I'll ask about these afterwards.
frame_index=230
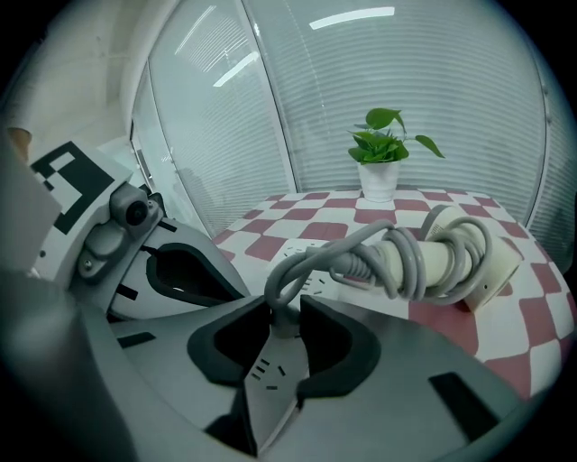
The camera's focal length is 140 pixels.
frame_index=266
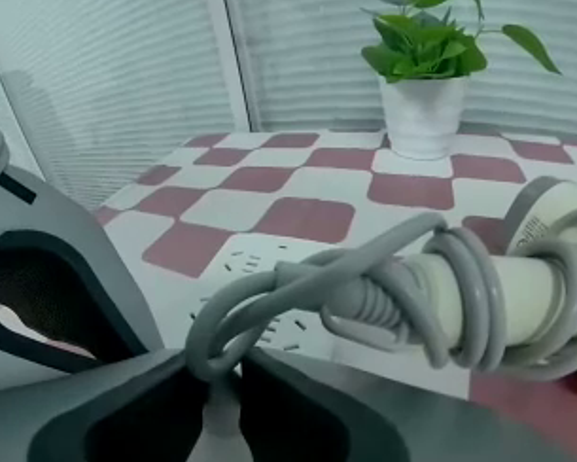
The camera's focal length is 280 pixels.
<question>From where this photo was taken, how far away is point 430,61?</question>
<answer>26.4cm</answer>
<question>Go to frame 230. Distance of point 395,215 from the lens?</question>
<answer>23.4cm</answer>
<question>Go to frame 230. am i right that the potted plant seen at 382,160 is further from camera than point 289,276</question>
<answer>Yes</answer>
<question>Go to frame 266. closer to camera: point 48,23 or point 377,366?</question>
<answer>Point 377,366</answer>
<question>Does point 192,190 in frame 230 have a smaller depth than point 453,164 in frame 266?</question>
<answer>No</answer>
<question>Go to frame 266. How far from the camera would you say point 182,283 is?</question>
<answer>21.5cm</answer>
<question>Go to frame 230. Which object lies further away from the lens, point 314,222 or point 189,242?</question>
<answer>Point 314,222</answer>
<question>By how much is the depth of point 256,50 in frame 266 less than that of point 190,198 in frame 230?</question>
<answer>59.7cm</answer>
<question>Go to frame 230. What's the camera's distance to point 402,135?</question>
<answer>29.5cm</answer>
